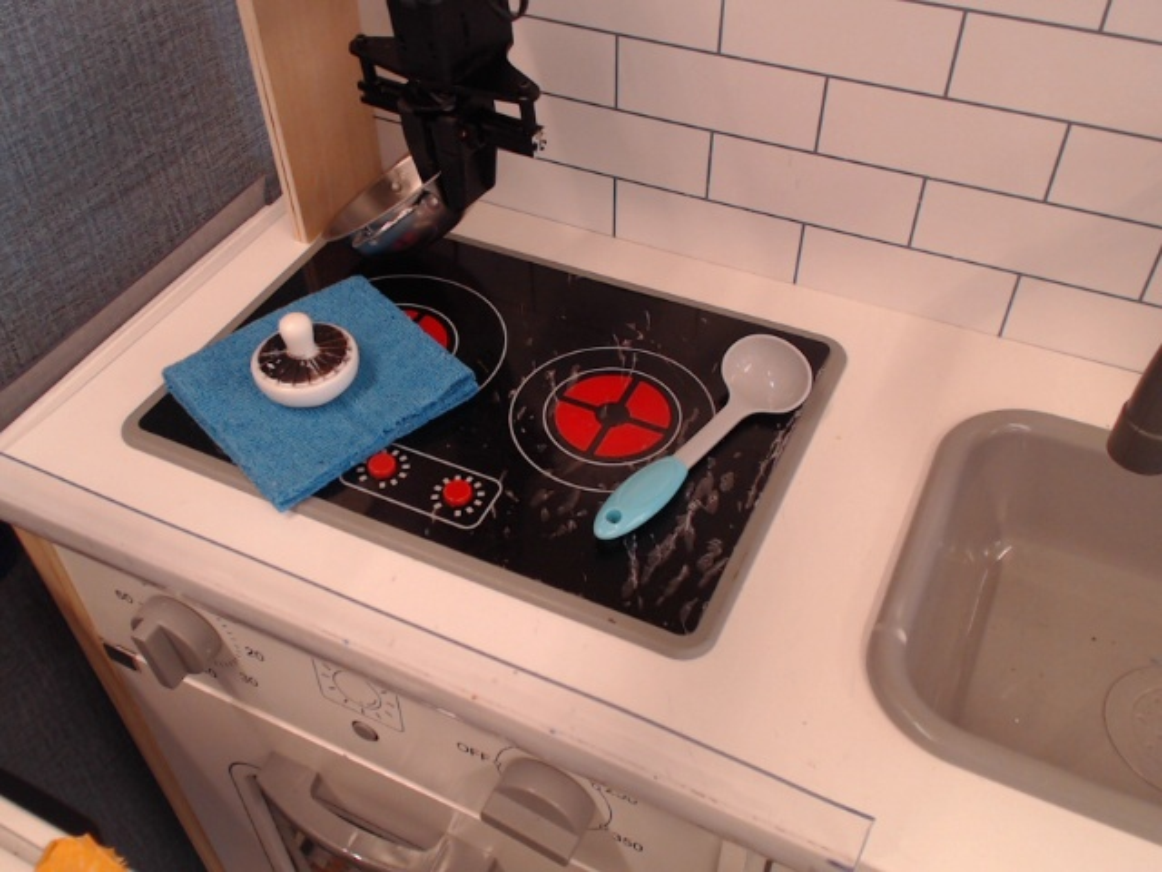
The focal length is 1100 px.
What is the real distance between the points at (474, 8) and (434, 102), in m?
0.048
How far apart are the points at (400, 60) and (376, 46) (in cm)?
2.9
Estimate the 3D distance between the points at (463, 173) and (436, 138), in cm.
2.5
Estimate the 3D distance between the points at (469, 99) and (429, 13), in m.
0.043
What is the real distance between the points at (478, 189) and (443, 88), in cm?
5.8
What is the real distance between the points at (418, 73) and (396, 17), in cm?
2.4
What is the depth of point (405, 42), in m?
0.464
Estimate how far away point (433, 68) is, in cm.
46.3
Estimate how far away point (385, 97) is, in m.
0.506
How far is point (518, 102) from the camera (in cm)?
45.3
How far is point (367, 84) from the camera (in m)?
0.508
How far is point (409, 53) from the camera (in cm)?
46.7
